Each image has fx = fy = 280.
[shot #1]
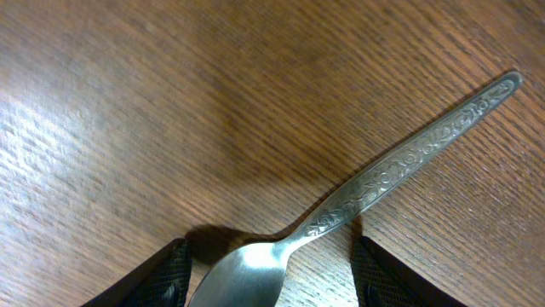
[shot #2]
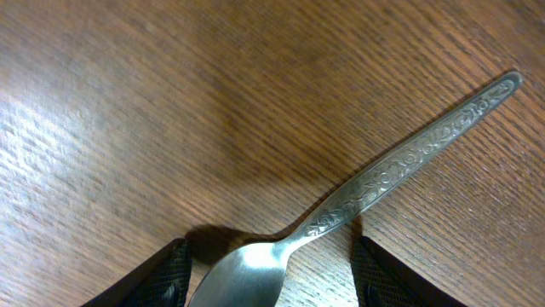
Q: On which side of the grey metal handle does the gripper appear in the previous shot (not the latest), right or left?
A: Left
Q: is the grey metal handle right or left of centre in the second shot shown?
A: Right
